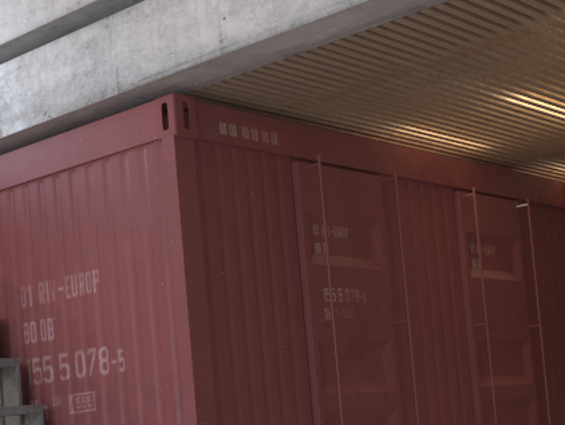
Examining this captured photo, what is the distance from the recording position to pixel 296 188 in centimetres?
714

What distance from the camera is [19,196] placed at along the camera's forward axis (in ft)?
23.4

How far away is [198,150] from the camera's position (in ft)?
21.4

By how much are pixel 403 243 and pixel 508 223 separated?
56.7 inches

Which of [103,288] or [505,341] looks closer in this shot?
[103,288]

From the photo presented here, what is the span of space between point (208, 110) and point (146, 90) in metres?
0.36

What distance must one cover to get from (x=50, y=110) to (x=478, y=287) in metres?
3.47

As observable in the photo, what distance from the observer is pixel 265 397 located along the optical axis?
260 inches

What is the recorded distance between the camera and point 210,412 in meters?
6.16

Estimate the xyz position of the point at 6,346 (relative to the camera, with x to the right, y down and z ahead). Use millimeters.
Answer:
(-1710, 820, 7119)

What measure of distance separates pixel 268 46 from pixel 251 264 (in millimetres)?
1321

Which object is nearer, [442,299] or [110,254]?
[110,254]

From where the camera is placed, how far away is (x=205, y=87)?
656 cm

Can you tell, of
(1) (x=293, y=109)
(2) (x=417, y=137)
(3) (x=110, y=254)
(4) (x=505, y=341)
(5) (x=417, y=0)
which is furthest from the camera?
(4) (x=505, y=341)

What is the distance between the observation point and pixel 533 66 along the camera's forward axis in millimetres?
6870

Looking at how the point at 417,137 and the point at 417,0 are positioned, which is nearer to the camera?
the point at 417,0

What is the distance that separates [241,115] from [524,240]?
3402mm

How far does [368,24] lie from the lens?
19.2ft

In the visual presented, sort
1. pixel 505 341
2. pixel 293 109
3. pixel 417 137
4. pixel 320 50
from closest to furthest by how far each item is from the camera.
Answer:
1. pixel 320 50
2. pixel 293 109
3. pixel 417 137
4. pixel 505 341

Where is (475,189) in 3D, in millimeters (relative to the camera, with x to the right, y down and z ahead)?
(1399, -148, 8866)

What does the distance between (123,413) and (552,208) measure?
186 inches

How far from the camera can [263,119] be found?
6.98 m

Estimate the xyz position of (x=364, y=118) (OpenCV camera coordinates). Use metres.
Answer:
(0.50, -0.57, 7.59)
